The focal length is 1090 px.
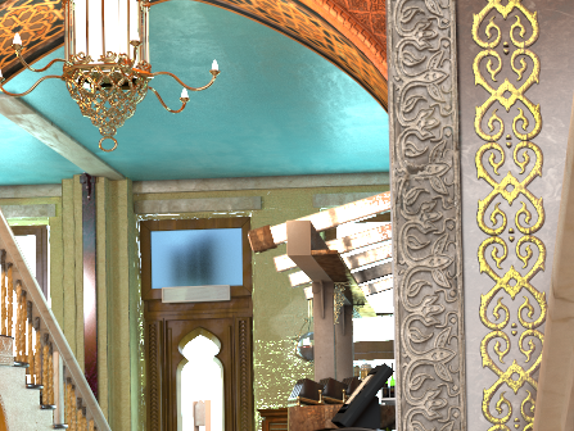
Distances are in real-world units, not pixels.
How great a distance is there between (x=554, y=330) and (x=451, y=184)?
1.56 m

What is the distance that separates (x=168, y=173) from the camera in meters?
15.2

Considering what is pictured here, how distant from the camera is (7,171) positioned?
49.1 ft

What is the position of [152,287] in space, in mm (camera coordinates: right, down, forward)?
(-1811, 1021, 15550)

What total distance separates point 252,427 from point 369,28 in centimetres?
863

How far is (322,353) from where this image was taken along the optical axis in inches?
379

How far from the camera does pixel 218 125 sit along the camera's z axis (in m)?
12.8

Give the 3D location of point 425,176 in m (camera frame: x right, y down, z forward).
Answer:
(0.49, -0.14, 3.92)

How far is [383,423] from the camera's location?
12.2m

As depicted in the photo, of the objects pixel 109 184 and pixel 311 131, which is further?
pixel 109 184

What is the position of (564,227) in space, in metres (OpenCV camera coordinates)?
(0.54, 0.02, 2.10)

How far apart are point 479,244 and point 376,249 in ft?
22.8

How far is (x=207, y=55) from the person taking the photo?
1041 centimetres

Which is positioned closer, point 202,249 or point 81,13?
point 81,13

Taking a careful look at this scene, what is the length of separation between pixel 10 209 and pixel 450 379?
41.8 ft

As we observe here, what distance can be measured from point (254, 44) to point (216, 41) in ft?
1.08

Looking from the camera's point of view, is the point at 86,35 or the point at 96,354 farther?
the point at 96,354

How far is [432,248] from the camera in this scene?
3.85 metres

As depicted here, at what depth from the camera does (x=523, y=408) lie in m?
3.80

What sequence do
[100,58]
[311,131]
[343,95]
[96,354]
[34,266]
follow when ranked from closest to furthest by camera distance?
[100,58] < [343,95] < [311,131] < [96,354] < [34,266]

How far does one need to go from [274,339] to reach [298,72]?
515 cm

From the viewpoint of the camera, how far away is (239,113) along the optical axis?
12287 mm

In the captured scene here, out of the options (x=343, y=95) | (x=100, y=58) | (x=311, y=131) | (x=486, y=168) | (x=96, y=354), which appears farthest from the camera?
(x=96, y=354)
